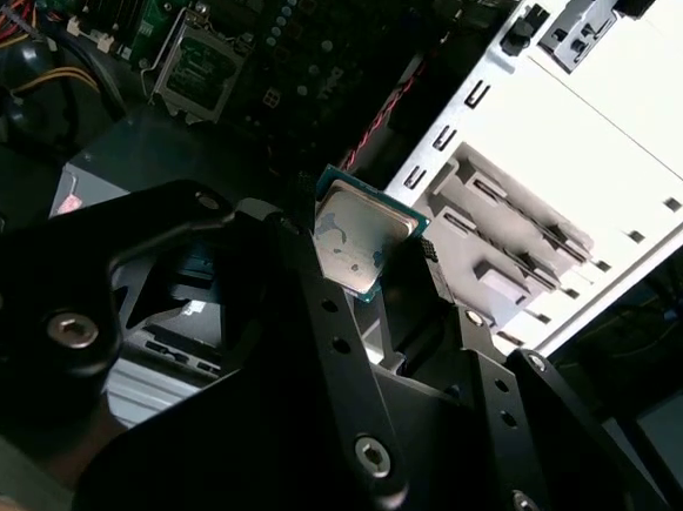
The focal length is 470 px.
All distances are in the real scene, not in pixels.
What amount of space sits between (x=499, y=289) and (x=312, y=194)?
358mm

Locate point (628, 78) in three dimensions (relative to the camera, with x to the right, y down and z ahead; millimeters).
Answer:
(224, -139, 366)

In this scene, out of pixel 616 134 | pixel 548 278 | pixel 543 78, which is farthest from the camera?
pixel 548 278

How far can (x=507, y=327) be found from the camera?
50.1 centimetres

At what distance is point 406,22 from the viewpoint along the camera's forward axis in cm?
32.1

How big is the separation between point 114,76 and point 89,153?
130 millimetres

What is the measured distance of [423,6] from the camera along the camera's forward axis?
1.039ft

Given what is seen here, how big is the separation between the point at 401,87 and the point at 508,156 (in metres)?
0.221

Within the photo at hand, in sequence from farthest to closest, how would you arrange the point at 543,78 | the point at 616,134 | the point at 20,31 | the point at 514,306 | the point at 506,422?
the point at 514,306, the point at 616,134, the point at 543,78, the point at 20,31, the point at 506,422

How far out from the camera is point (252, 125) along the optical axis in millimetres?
353

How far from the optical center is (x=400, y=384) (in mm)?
89

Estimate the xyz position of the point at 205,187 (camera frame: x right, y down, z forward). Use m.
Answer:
(-0.033, -0.016, 0.111)

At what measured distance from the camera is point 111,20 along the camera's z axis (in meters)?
0.314

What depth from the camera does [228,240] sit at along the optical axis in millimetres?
105

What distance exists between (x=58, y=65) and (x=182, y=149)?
133 mm

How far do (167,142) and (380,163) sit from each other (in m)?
0.150

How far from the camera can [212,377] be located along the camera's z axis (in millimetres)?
293

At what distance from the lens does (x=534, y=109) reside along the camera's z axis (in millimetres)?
377

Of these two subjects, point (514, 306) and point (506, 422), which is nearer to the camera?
point (506, 422)

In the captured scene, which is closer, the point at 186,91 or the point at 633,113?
the point at 186,91

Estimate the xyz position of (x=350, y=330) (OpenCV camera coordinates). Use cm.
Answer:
(0.2, 1.4, 8.5)

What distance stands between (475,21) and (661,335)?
173.8 centimetres
